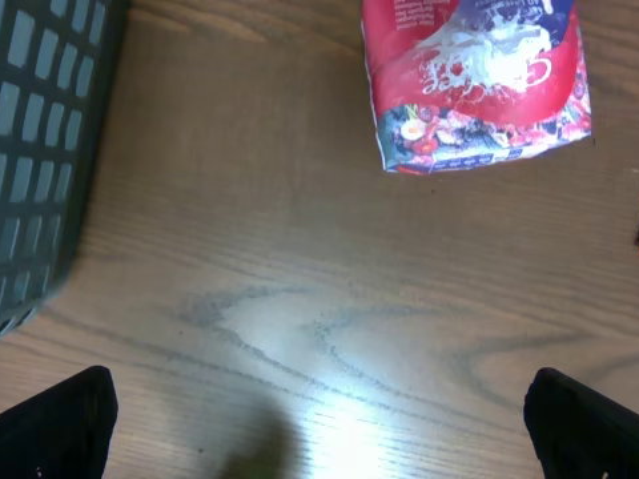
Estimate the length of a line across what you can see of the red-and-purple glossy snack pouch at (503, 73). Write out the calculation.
True span: about 13.3 cm
Opposite edges: (372, 89), (584, 64)
Apparent span = sqrt((584 - 372)^2 + (89 - 64)^2) = 213 px
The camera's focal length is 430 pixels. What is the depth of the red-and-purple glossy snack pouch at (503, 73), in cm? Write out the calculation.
Depth = focal length * true span / apparent span = 430 * 13.3 / 213 = 26.8 cm
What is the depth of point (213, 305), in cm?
34.5
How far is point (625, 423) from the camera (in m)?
0.07
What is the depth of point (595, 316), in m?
0.33
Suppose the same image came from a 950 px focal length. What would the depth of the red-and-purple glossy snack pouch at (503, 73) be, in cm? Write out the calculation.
Depth = focal length * true span / apparent span = 950 * 13.3 / 213 = 59.3 cm
